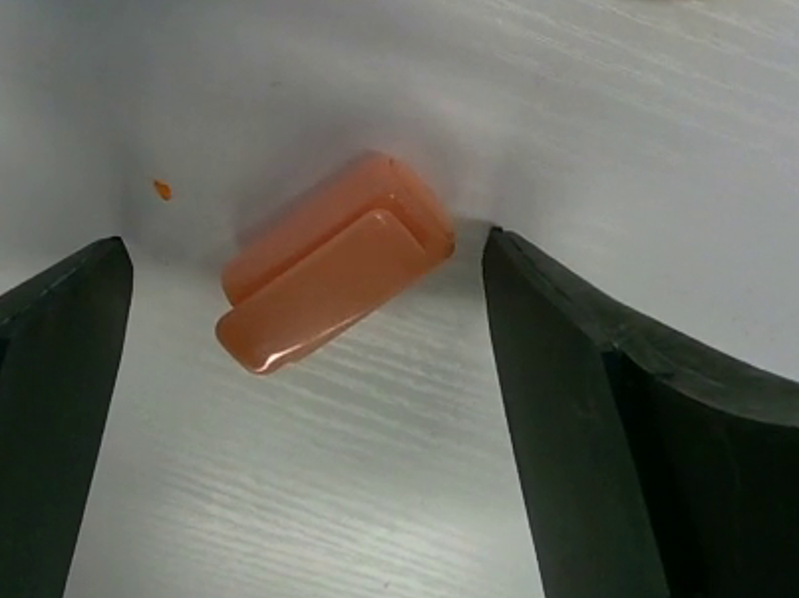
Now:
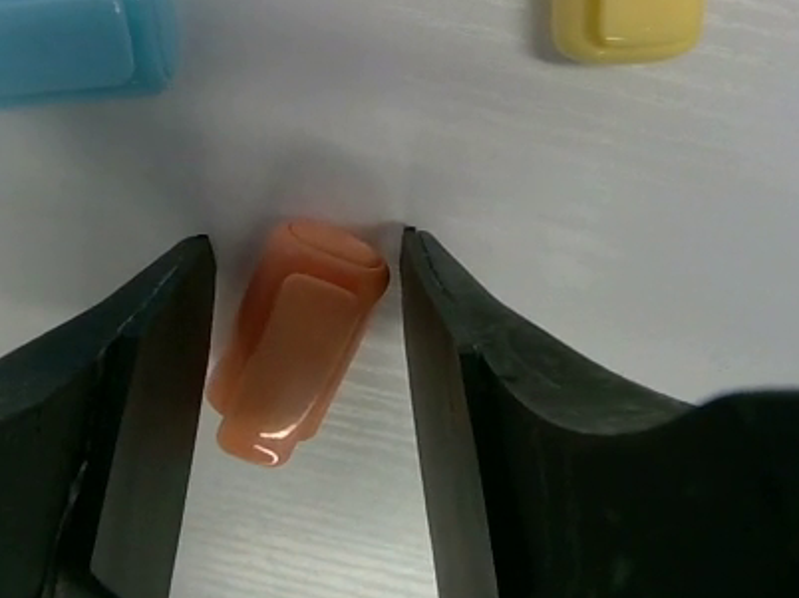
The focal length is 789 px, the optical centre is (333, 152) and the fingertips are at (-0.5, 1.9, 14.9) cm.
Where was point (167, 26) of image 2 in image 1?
out of view
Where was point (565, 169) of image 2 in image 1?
[610, 107]
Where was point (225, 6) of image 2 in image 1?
out of view
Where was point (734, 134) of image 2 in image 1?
[788, 86]
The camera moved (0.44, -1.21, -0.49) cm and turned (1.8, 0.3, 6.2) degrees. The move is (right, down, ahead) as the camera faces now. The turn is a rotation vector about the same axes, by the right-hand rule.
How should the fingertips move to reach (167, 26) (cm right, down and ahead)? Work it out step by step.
Same point in image 1: out of view, so can't triangulate
Depth by eye: about 13.0 cm
Right of the camera = (x - centre x) * depth / focal length = (167 - 333) * 13.0 / 789 = -2.7 cm
Down from the camera = (y - centre y) * depth / focal length = (26 - 152) * 13.0 / 789 = -2.1 cm
Offset = (right, down, depth) - fingertips = (-2.7, -2.1, 13.0) - (-0.5, 1.9, 14.9) = (-2.2, -4.0, -1.9) cm
Is that point where the fingertips would close? no
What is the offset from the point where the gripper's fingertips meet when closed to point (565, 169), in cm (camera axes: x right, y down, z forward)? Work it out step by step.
Same point in image 1: (610, 107)
Lens distortion: small
With the camera's turn undone = (610, 107) rotated by (-1.8, -0.3, -6.2) degrees = (600, 103)
Shift in y = 103 - 169 = -66 px
Pixels from centre = 103 - 152 = -49 px
Depth = (focal length * move down - pixels from centre * move ahead) / shift = (789 * (-1.21) - (-49) * (-0.49)) / (-66) = (-954.69 - 24.01) / (-66) = -978.7 / (-66) = 14.8 cm
Right of the camera = (x - centre x) * depth / focal length = (565 - 333) * 14.8 / 789 = 4.4 cm
Down from the camera = (y - centre y) * depth / focal length = (169 - 152) * 14.8 / 789 = 0.3 cm
Offset = (right, down, depth) - fingertips = (4.4, 0.3, 14.8) - (-0.5, 1.9, 14.9) = (4.9, -1.6, -0.1) cm
Is that point where the fingertips would close? maybe
